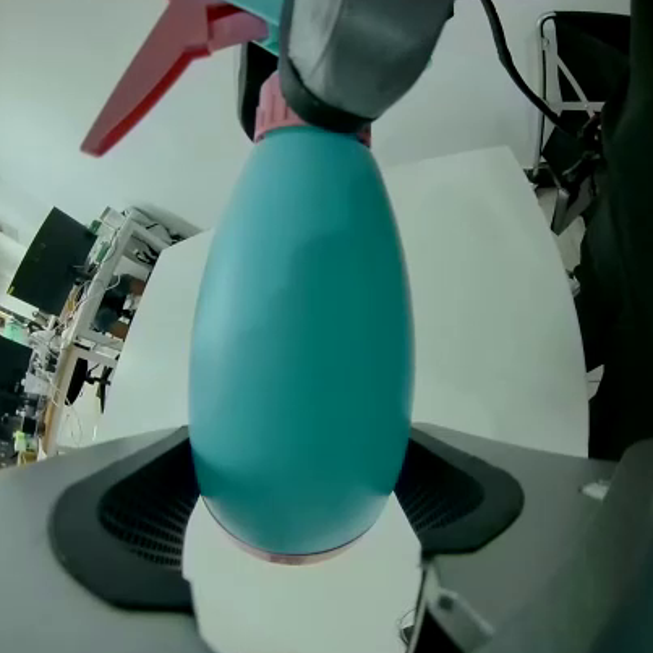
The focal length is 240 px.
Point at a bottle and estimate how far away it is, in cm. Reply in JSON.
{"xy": [303, 332], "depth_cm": 5.5}
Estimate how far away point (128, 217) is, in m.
1.35
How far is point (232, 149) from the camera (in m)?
1.01
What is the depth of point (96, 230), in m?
1.28
